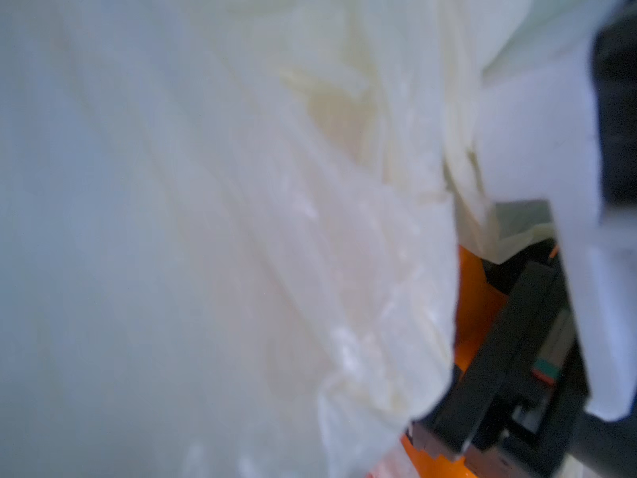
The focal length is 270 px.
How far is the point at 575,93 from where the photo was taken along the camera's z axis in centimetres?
4.6

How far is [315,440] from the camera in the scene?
7.0 centimetres

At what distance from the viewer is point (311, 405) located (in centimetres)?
7.8

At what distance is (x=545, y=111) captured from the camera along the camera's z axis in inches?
1.94

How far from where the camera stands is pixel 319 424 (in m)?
0.077

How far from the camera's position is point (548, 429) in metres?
0.068

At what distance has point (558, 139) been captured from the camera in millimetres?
49
